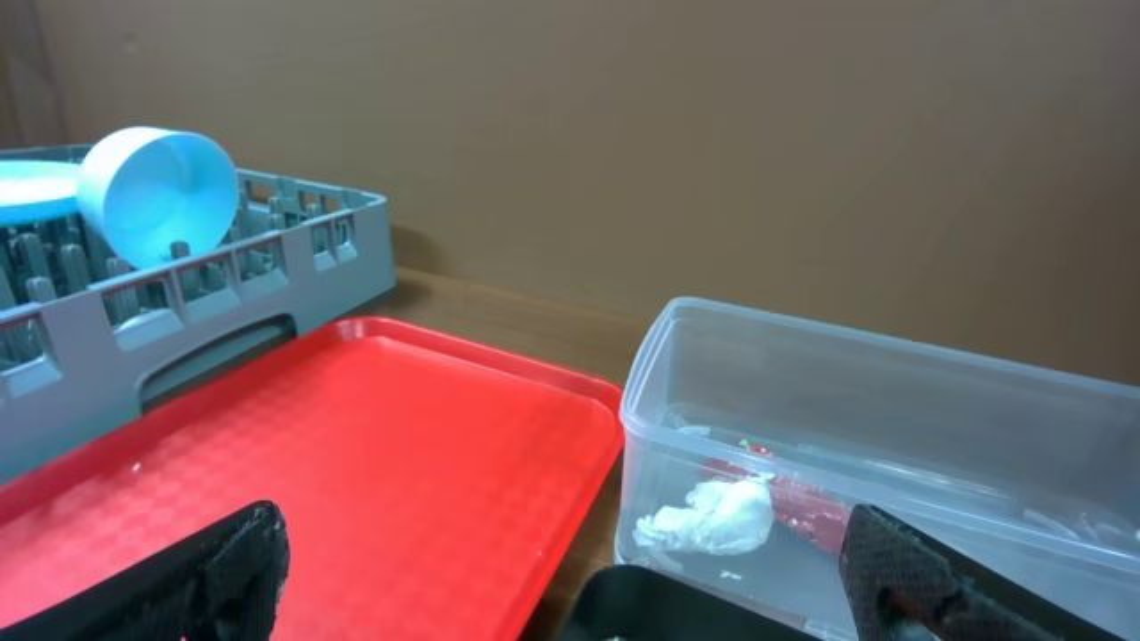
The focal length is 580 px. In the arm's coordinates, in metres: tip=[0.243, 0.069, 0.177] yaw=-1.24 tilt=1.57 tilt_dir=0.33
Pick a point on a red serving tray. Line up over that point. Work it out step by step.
Red serving tray: at (424, 444)
Going straight down, the gripper lands: below the image
Gap right in the image ~ -0.082 m
Gap up in the image ~ 0.258 m
Image right, in the arm's axes = (cos(yaw), sin(yaw)) = (cos(-1.24), sin(-1.24)) = (0.325, -0.946)
Image up, in the arm's axes = (-sin(yaw), cos(yaw)) = (0.946, 0.325)
Move = gap right * image right + gap up * image up = -0.082 * (0.325, -0.946) + 0.258 * (0.946, 0.325) = (0.217, 0.161) m
New position = tip + move = (0.243, 0.069) + (0.217, 0.161) = (0.460, 0.230) m
Distance to move = sqrt(0.217**2 + 0.161**2) = 0.270 m
Already lined up (within 0.02 m)? 0.270 >= 0.02, so no
